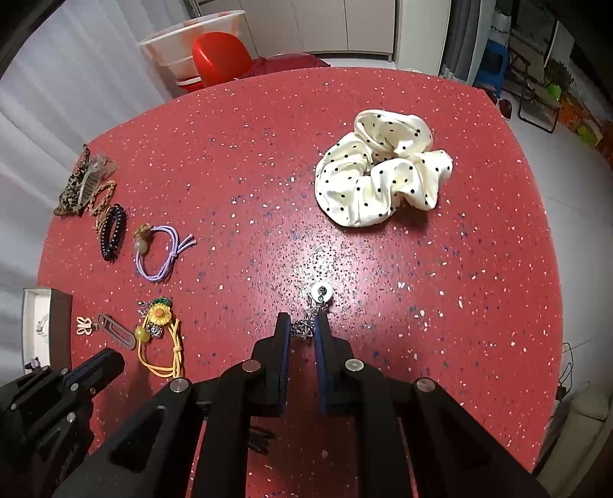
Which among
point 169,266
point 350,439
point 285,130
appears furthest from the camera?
point 285,130

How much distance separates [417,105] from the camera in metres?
0.187

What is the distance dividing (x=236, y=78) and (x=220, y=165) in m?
0.640

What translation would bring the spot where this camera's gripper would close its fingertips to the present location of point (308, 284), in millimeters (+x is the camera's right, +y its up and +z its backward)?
(5, 22, -22)

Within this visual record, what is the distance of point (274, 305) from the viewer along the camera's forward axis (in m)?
0.151

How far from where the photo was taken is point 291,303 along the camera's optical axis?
0.491 ft

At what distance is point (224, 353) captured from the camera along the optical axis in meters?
0.146

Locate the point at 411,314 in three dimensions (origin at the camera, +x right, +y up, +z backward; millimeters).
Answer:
(71, -33, -135)

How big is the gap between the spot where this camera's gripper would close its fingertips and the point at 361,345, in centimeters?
4.0

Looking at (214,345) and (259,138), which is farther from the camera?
(259,138)

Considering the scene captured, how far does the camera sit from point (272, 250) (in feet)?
0.532

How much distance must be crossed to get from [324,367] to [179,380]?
5.0cm

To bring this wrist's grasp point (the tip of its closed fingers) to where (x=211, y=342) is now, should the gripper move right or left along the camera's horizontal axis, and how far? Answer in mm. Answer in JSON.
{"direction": "left", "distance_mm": 63}

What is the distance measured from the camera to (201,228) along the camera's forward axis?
178 mm

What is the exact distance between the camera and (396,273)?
14.4cm

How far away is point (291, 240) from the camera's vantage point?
16.2cm

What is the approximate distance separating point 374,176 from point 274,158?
93mm

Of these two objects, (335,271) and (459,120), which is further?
(459,120)

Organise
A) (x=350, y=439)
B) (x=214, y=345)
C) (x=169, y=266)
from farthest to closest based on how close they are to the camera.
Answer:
(x=169, y=266) > (x=214, y=345) > (x=350, y=439)

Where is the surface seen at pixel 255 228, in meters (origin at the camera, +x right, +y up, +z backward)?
(-0.032, 0.024, -0.169)

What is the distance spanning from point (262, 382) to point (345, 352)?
3.4 cm

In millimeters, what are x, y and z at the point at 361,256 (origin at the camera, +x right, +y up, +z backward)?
(41, 3, -151)

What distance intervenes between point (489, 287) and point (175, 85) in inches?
52.24

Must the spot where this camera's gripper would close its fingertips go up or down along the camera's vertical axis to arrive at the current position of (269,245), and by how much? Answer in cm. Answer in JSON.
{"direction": "up", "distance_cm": 4.8}

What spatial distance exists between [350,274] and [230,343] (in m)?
0.092

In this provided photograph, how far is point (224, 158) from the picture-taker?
0.648 ft

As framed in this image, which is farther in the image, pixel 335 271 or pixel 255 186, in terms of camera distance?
pixel 255 186
